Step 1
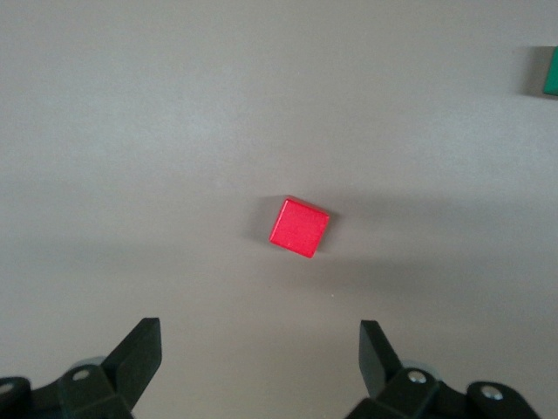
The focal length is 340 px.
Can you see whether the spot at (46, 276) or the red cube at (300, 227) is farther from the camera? the spot at (46, 276)
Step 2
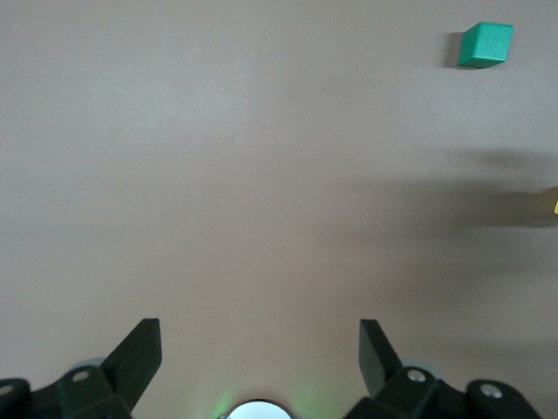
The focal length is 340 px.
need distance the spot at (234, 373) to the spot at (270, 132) 0.483 m
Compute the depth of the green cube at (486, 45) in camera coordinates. 0.489 m
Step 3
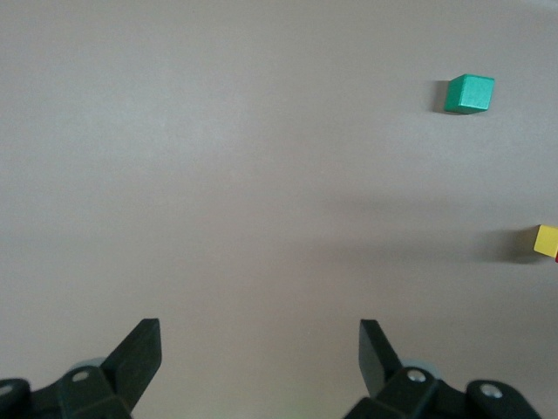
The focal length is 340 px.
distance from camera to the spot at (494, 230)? 0.612 m
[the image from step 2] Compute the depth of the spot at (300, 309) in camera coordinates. 0.647 m
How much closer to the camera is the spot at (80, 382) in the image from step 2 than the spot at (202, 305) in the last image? 0.525 m
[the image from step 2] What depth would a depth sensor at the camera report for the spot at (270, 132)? 0.579 m
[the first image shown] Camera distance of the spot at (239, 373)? 0.432 m
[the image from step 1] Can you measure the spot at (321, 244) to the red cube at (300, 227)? 0.061 m
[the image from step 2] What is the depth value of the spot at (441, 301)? 0.631 m
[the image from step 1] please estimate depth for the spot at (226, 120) 0.389 m
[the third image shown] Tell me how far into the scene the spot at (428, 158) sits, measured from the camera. 0.590 m
